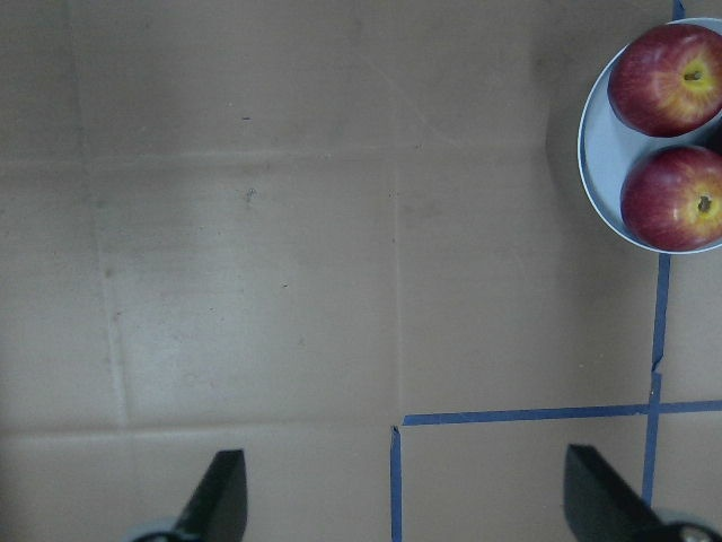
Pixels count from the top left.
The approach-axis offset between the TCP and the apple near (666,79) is 0.213 m.
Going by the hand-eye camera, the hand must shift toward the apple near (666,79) up.
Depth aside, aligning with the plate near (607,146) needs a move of 0.187 m to the right and 0.135 m up.
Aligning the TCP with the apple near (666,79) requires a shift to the right.
